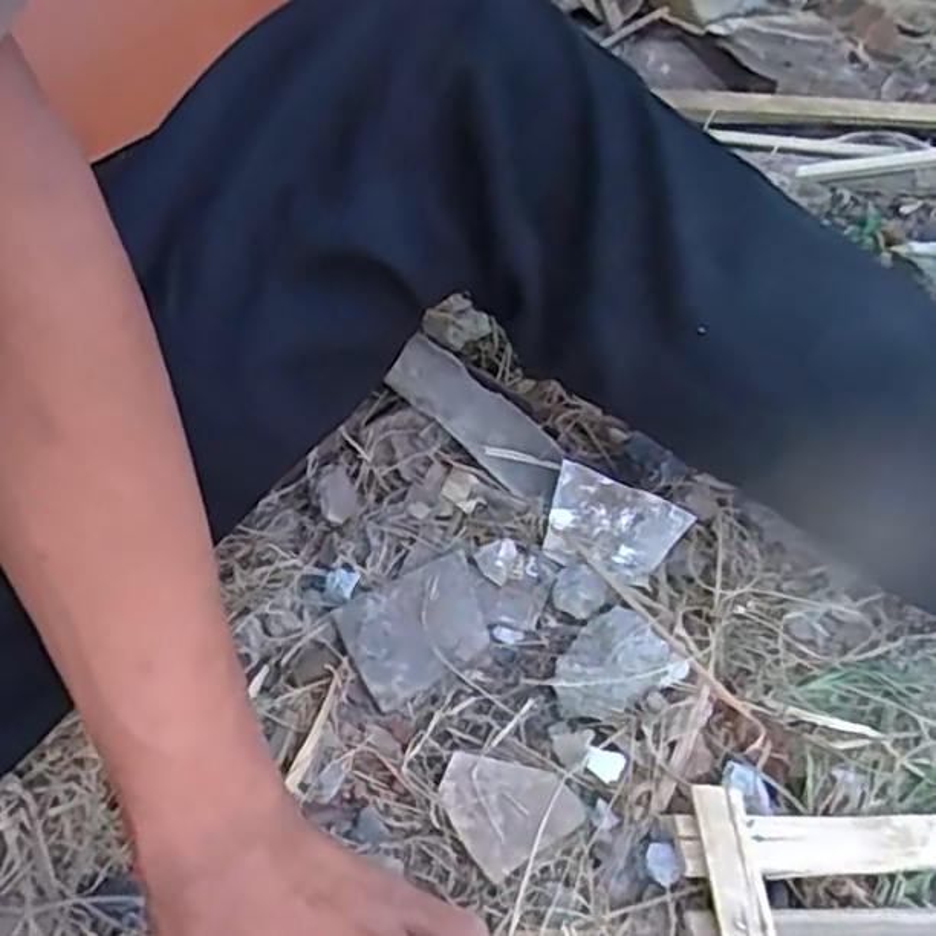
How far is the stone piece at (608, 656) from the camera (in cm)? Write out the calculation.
Opposite edges: (560, 711), (669, 646)
Real span ≈ 6.1 cm
Span in the image = √((669 - 560)² + (711 - 646)²) = 127 px
Focal length ≈ 890 px
Distance from the camera = focal length × real span / span in the image = 890 × 6.1 / 127 = 42.7 cm
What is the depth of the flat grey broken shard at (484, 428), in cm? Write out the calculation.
Opposite edges: (401, 351), (555, 486)
Real span ≈ 11.6 cm
Span in the image = √((555 - 401)² + (486 - 351)²) = 205 px
Distance from the camera = focal length × real span / span in the image = 890 × 11.6 / 205 = 50.4 cm
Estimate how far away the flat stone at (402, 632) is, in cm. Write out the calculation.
Opposite edges: (353, 665), (482, 605)
Real span ≈ 7.0 cm
Span in the image = √((482 - 353)² + (665 - 605)²) = 142 px
Distance from the camera = focal length × real span / span in the image = 890 × 7.0 / 142 = 43.9 cm
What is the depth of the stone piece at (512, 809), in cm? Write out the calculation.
Opposite edges: (454, 752), (528, 861)
Real span ≈ 5.7 cm
Span in the image = √((528 - 454)² + (861 - 752)²) = 132 px
Distance from the camera = focal length × real span / span in the image = 890 × 5.7 / 132 = 38.4 cm
